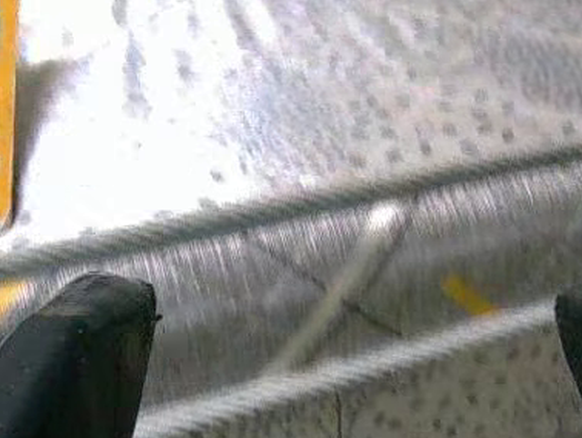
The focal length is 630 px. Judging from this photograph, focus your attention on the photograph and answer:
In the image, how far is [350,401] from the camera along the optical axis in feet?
0.863

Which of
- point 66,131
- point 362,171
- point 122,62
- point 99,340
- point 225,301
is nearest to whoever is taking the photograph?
point 99,340

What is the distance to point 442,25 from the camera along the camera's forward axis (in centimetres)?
39.1

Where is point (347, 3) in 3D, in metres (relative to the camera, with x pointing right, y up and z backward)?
(0.038, 0.142, -0.424)

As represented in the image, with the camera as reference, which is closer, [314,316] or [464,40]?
[314,316]

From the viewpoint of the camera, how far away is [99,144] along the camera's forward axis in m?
0.292

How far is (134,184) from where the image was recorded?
26.5 cm

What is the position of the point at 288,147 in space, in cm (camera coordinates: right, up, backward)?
(-0.1, 3.2, -28.2)

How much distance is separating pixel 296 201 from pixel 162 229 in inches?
2.09

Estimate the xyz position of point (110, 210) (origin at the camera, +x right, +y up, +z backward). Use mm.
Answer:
(-71, 3, -251)

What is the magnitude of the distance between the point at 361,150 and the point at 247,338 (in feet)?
0.322

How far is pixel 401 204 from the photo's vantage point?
0.252m

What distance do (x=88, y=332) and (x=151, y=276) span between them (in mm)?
158

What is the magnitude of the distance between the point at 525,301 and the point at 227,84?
18.5 centimetres

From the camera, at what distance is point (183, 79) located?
34.2cm

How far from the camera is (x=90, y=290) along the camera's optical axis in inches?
3.42

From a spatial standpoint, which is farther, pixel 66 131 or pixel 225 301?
pixel 66 131

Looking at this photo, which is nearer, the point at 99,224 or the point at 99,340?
the point at 99,340

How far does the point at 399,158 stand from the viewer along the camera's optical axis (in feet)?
0.896

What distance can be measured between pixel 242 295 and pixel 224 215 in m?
0.032

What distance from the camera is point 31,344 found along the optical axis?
70mm

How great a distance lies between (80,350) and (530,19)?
39.6 cm

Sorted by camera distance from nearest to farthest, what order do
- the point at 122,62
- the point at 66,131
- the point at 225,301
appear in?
the point at 225,301, the point at 66,131, the point at 122,62
